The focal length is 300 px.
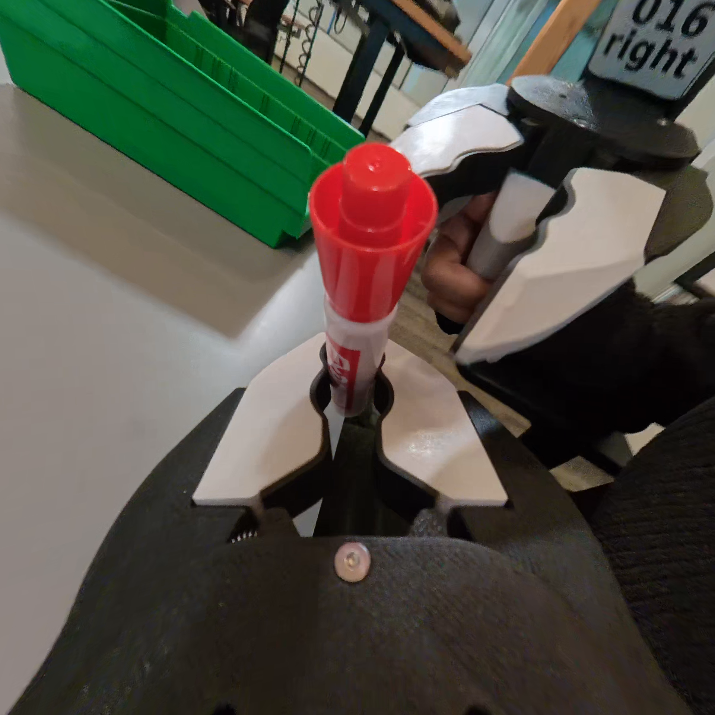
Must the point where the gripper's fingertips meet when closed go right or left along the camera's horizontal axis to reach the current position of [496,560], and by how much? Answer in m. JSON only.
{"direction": "right", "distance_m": 0.025}

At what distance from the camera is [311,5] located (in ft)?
12.252

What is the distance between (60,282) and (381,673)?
0.791 feet

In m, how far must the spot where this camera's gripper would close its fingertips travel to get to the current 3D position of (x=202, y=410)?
0.099

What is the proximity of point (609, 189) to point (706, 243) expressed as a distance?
328.0 cm

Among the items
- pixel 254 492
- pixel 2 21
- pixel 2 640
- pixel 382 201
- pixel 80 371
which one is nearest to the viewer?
pixel 382 201

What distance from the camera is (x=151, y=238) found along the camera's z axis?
0.770 feet

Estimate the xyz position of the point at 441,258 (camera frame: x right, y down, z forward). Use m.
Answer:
(0.045, -0.053, 0.160)

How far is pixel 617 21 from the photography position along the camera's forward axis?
11.5 cm

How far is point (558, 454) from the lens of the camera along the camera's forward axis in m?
0.347

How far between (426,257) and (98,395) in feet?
0.606

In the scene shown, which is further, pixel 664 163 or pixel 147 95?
pixel 147 95

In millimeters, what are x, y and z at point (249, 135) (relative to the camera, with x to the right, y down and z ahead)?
(-87, -179, 242)

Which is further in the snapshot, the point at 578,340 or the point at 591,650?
the point at 578,340

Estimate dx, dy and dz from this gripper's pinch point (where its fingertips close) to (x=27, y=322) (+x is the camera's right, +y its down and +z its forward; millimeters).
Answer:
(-169, -9, 11)

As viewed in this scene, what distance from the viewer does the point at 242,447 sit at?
0.245 feet

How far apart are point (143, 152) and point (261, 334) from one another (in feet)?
0.717

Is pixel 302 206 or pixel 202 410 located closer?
pixel 202 410

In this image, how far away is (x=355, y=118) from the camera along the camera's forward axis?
4040 millimetres

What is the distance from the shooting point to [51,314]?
16.3cm

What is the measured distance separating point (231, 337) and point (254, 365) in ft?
0.091

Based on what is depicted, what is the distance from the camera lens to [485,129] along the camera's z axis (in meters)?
0.106

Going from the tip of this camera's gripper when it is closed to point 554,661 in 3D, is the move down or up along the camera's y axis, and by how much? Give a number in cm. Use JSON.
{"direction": "down", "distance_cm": 5.0}

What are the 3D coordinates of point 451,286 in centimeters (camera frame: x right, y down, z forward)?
(4.9, -3.7, 15.6)

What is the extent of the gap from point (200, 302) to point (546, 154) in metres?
0.218

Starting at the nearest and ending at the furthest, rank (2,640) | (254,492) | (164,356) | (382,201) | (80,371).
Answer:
(382,201) → (254,492) → (2,640) → (80,371) → (164,356)

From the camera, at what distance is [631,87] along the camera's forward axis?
12.5 cm
